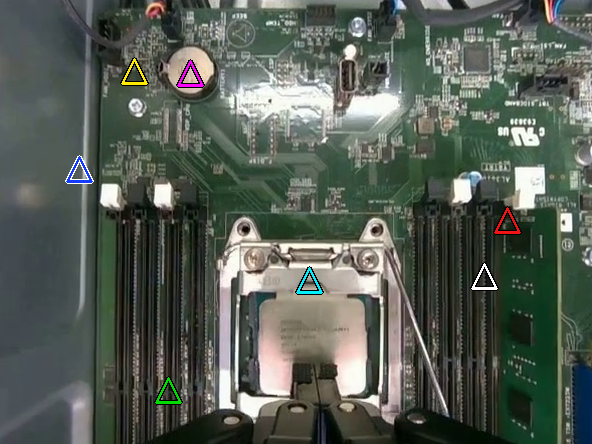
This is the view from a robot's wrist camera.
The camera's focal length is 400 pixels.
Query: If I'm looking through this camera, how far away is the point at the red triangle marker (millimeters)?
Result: 159
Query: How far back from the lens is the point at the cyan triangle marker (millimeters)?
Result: 161
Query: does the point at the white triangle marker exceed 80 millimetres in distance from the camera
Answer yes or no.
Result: yes
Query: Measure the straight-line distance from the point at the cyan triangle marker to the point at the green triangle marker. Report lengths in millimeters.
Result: 74
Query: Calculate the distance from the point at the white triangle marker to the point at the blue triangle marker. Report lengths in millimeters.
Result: 171
